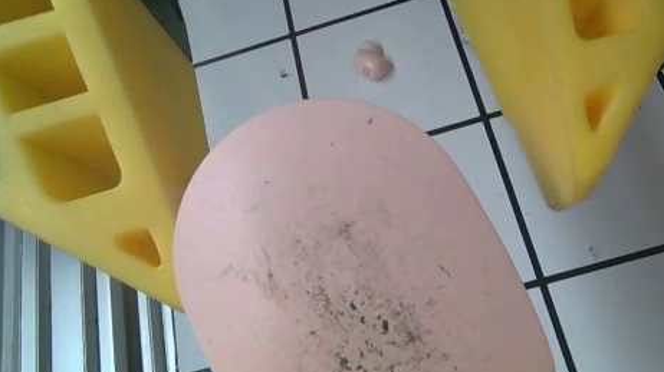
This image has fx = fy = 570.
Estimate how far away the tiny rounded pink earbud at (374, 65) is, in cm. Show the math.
Physical size ~ 2.3 cm
Edge pixels: (358, 49), (386, 76)
Size in the image = sqrt((386 - 358)**2 + (76 - 49)**2) = 39 px
Distance from the camera = focal length * physical size / size in the image = 570 * 2.3 / 39 = 33.6 cm
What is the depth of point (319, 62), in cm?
36.1
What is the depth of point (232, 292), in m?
0.069
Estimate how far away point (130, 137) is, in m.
0.075
